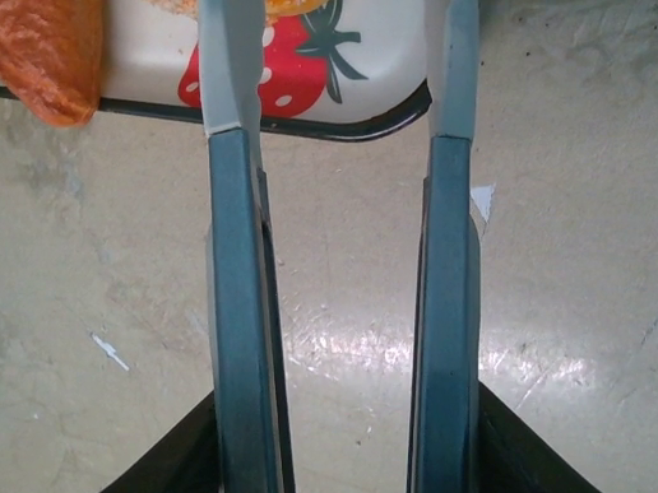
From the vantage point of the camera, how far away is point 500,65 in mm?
176

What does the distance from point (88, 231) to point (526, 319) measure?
239 mm

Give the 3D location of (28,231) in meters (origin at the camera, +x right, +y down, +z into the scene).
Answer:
(-0.187, -0.010, 0.313)

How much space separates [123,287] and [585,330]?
240 mm

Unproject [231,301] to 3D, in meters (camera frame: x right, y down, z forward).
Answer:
(-0.015, 0.008, 0.078)

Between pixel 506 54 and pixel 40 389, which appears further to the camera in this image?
pixel 40 389

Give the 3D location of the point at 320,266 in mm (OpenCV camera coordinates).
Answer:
(-4, 9, 230)

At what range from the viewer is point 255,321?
77 millimetres

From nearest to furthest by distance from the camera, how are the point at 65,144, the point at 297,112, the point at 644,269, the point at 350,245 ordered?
the point at 644,269
the point at 297,112
the point at 350,245
the point at 65,144

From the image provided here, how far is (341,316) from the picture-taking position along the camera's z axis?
0.233 meters

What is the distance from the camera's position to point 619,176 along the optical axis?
169 millimetres

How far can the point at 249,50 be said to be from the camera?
8.8 centimetres

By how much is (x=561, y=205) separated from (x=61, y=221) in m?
0.270

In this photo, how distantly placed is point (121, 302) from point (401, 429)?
173 mm

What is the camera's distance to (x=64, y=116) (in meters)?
0.226

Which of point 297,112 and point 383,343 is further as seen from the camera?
point 383,343

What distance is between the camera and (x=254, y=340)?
7.6 centimetres

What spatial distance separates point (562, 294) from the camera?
188 millimetres

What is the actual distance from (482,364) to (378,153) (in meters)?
0.099

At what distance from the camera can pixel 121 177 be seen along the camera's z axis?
0.267 meters

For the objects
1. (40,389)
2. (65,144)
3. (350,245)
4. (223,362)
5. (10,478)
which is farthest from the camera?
(10,478)
